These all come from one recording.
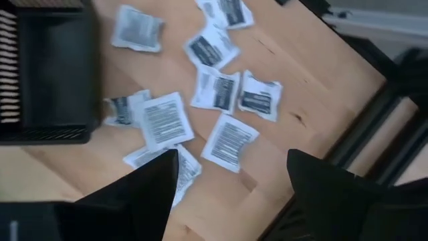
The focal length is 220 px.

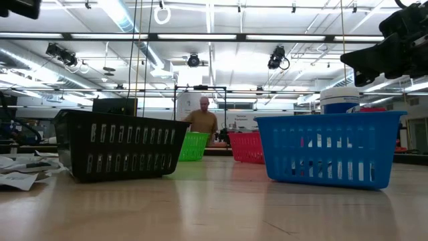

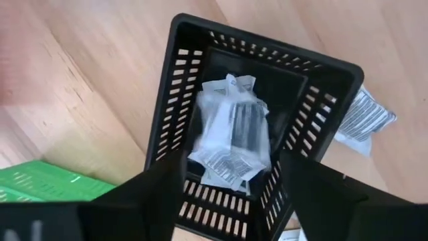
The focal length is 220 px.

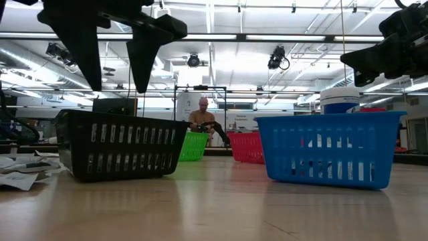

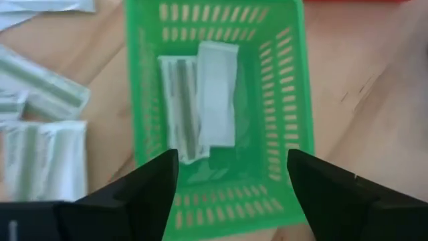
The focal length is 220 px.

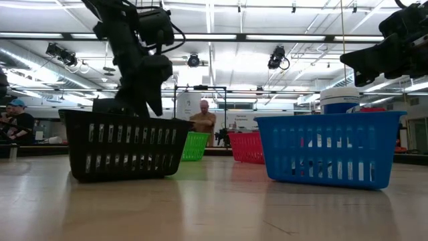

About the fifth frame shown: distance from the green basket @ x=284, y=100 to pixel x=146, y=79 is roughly 10 centimetres
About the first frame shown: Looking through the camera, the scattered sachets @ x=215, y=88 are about 25 centimetres away.
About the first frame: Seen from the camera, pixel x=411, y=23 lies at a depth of 21 centimetres.
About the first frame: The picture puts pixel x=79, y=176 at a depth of 25 centimetres.
